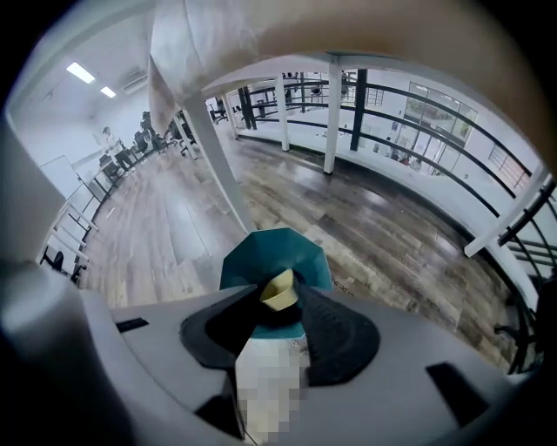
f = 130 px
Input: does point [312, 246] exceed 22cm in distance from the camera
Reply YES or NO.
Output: YES
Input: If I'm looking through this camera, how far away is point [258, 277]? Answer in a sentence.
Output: That's 36.9cm.
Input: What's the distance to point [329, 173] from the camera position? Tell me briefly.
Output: Maybe 89.3cm.
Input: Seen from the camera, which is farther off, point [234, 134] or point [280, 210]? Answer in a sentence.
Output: I think point [234, 134].
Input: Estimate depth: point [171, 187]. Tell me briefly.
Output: 116.9cm or so.
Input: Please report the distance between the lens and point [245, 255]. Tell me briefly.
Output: Maybe 31.6cm.
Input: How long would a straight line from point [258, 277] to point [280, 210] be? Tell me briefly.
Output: Looks like 43.8cm.
